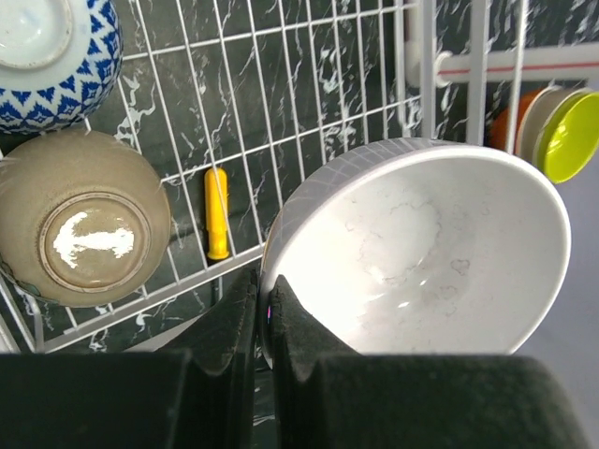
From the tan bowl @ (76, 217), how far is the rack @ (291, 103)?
Approximately 239 mm.
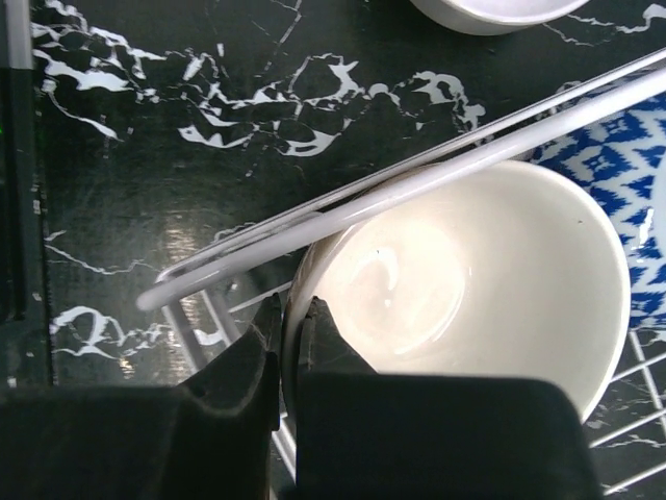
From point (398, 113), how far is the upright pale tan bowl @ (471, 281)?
Approximately 103 mm.
